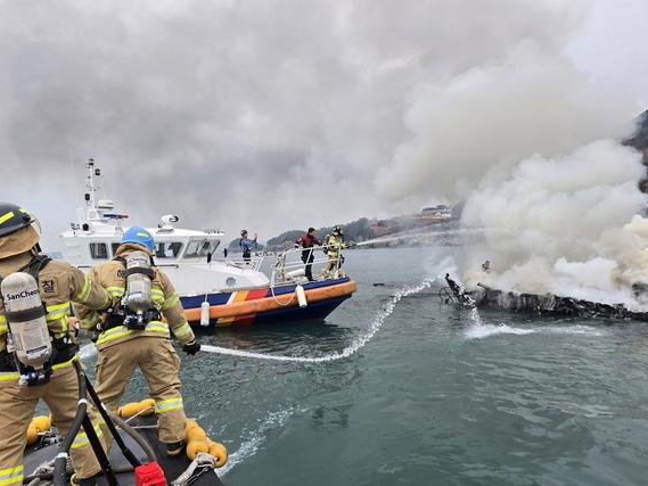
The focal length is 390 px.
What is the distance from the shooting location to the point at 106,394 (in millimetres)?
3202

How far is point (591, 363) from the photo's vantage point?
7.71 m

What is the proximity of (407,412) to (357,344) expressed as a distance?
14.1ft

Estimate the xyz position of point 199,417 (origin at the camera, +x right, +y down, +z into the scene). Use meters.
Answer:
(-1.86, 2.61, 5.73)

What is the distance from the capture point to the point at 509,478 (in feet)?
13.5

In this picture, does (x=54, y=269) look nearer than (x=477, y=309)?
Yes

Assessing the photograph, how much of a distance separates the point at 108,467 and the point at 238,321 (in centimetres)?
931

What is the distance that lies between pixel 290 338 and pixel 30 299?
8925 mm

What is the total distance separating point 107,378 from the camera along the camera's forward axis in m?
3.19

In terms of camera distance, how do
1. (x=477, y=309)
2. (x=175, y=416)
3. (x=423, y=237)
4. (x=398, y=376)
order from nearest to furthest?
1. (x=175, y=416)
2. (x=398, y=376)
3. (x=477, y=309)
4. (x=423, y=237)

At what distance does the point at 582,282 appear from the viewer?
44.4 ft

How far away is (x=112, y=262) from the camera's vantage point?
356cm

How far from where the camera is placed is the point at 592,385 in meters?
6.60

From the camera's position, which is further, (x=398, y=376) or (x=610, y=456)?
(x=398, y=376)

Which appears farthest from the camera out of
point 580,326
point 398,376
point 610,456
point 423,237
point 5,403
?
point 423,237

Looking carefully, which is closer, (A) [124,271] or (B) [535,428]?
(A) [124,271]

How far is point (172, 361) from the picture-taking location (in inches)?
136

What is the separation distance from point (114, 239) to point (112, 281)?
9.63m

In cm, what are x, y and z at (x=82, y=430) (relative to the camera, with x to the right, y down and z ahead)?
(-177, 138, 278)

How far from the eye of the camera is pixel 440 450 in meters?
4.67

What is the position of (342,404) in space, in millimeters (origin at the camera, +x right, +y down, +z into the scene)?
(282, 2549, 6088)

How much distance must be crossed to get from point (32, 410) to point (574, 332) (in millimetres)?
11550

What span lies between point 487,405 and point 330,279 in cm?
722
